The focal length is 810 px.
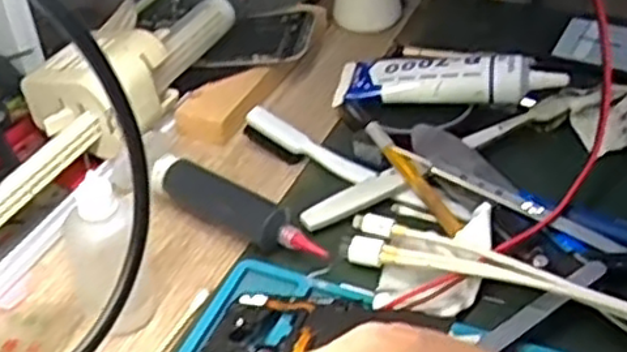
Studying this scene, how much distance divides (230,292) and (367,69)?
0.19m

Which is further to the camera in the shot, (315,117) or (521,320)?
(315,117)

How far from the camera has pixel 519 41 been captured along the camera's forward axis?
53.7 cm

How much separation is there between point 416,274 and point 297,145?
0.11 m

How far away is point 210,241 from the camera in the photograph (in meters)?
0.43

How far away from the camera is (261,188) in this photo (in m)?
0.47

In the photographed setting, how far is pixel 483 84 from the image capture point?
483 mm

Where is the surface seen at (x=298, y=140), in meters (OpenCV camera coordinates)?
(-0.009, -0.021, 0.472)

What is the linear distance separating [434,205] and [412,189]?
0.02 metres

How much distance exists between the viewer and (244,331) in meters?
0.37

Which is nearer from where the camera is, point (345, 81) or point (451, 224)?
point (451, 224)

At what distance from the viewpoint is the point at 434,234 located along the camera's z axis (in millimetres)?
406

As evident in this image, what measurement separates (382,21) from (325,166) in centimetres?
19.3

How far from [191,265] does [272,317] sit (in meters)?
0.07

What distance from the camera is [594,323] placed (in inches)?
14.50

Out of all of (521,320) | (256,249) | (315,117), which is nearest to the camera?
(521,320)

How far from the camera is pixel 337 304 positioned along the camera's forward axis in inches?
14.79

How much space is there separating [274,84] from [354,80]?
0.05 meters

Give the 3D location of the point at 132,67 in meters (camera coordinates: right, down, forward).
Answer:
(-0.102, -0.061, 0.451)

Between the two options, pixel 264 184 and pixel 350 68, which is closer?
pixel 264 184

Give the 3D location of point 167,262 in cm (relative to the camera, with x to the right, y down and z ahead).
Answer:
(-7.7, 4.6, 42.1)

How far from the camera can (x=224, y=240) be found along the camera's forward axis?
0.43 metres

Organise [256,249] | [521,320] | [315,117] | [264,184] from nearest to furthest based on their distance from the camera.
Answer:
1. [521,320]
2. [256,249]
3. [264,184]
4. [315,117]
